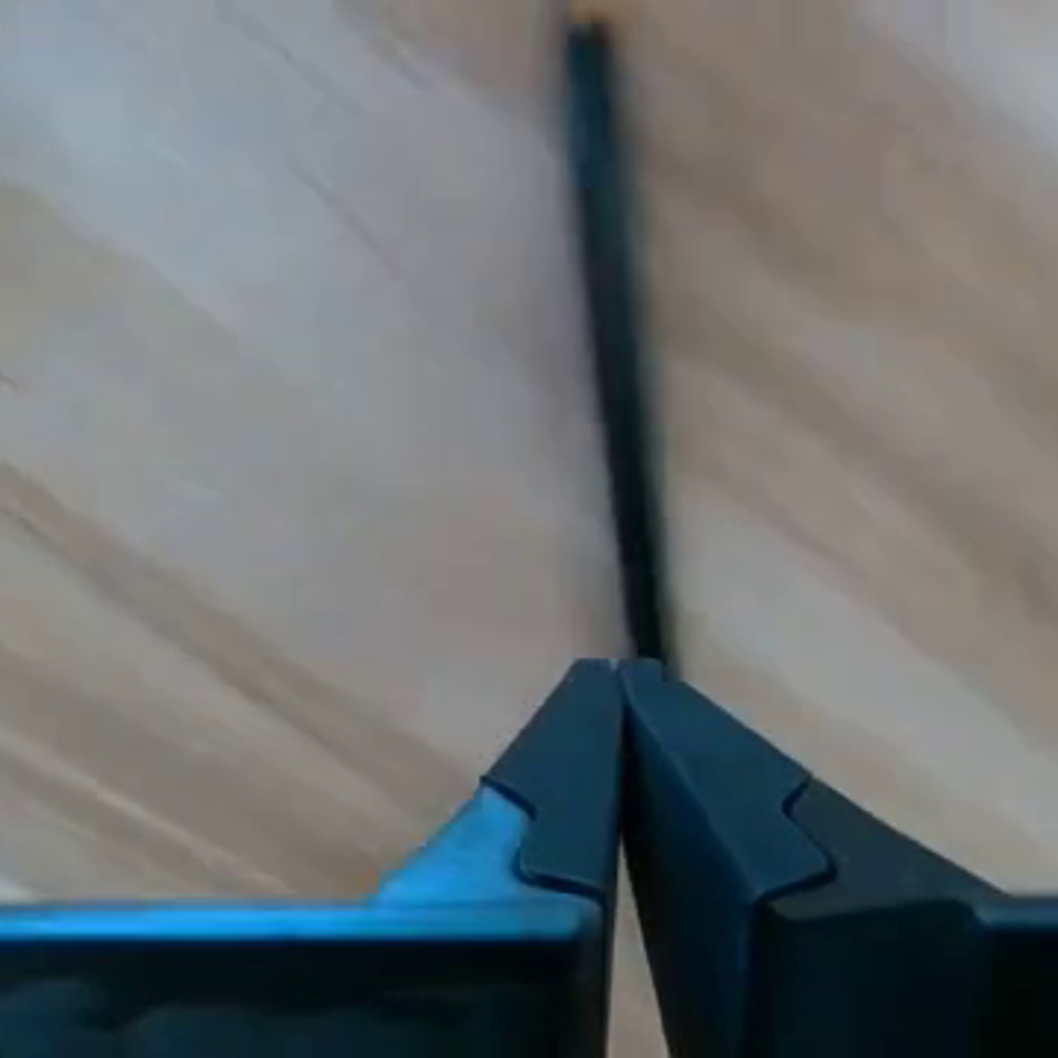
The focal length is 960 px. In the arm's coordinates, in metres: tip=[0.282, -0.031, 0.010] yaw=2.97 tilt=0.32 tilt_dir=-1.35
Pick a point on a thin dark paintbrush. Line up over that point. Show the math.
Thin dark paintbrush: pixel (606, 351)
Spot straight below the gripper: (640, 658)
Gap right in the picture ≈ -0.004 m
Gap up in the picture ≈ 0.042 m
Picture right, in the arm's axes = (cos(yaw), sin(yaw)) = (cos(2.97), sin(2.97)) = (-0.985, 0.171)
Picture up, in the arm's axes = (-sin(yaw), cos(yaw)) = (-0.171, -0.985)
Move = gap right * picture right + gap up * picture up = -0.004 * (-0.985, 0.171) + 0.042 * (-0.171, -0.985) = (-0.003, -0.042) m
New position = tip + move = (0.282, -0.031) + (-0.003, -0.042) = (0.279, -0.073) m
Distance to move = sqrt((-0.003)^2 + (-0.042)^2) = 0.042 m
Already lined up (within 0.02 m)? 0.042 >= 0.02, so no
